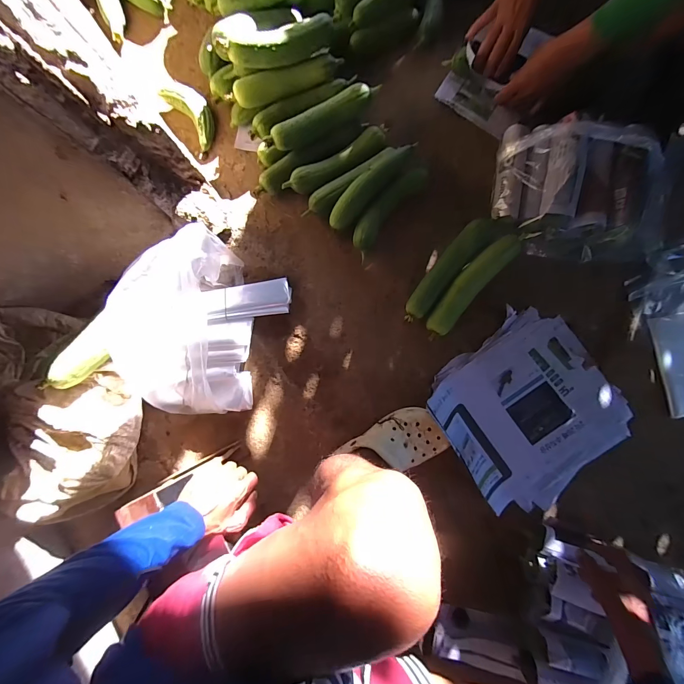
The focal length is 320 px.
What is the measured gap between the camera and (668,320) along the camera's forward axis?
2.157 feet

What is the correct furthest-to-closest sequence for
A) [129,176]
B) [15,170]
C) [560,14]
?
[560,14]
[129,176]
[15,170]

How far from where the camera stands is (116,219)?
0.633 meters

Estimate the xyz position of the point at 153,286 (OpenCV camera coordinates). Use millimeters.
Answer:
(-365, -108, 617)

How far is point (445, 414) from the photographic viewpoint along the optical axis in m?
0.638

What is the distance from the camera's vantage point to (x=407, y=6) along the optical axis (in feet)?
2.271

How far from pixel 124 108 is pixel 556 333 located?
0.875 m

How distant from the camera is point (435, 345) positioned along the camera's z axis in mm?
708

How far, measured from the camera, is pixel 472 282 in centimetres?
64.5

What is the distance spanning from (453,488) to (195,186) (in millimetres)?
866

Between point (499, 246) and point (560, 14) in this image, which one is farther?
point (560, 14)

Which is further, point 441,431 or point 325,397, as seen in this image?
point 325,397

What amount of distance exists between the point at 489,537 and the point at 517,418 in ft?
0.864

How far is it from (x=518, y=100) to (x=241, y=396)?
2.784 feet

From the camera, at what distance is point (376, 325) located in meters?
0.701

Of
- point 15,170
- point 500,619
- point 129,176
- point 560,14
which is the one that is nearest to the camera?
point 15,170

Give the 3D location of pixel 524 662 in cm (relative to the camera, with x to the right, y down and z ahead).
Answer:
(33.8, 59.5, 58.7)

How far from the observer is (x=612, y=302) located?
674mm

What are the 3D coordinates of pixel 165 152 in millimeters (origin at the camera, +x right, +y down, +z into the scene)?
(-316, -339, 572)

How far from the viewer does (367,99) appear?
2.106 ft

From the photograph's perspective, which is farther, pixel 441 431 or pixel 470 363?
pixel 470 363

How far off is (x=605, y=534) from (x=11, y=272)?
1.270m
